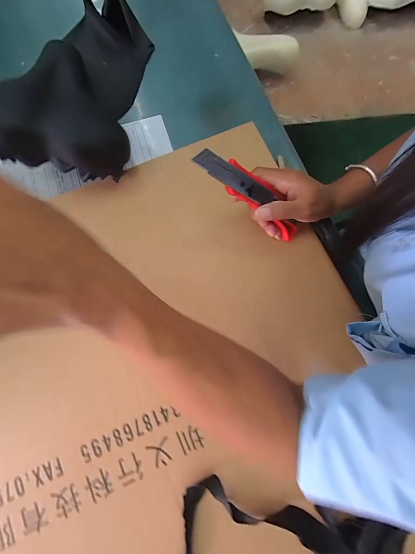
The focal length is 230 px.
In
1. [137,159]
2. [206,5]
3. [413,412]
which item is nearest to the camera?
[413,412]

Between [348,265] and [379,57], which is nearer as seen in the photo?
[348,265]

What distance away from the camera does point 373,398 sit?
0.453 feet

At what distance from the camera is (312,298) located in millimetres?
310

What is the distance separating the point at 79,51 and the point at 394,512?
24.11 inches

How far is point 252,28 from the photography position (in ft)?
2.100

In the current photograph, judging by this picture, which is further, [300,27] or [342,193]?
[300,27]

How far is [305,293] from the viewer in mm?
315

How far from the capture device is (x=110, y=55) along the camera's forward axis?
0.380 metres

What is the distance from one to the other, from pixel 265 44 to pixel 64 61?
0.479m

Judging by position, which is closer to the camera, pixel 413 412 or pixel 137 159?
pixel 413 412

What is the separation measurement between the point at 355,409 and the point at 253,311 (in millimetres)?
188

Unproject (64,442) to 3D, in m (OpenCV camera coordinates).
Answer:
(-0.167, 0.192, 0.270)

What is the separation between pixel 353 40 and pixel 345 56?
6.1 centimetres

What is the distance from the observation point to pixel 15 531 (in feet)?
0.837

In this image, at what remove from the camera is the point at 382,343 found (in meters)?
0.228

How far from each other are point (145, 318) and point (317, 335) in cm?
24.5

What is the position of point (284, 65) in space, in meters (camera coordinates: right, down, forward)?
(0.195, -0.537, 0.590)

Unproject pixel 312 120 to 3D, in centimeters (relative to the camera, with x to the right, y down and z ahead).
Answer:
(25.9, -38.7, 57.3)

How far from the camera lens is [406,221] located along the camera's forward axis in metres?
0.204

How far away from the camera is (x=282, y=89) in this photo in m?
0.597

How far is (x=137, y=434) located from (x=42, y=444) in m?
0.110

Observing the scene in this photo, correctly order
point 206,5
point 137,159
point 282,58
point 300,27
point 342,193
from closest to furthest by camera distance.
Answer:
1. point 342,193
2. point 137,159
3. point 206,5
4. point 282,58
5. point 300,27
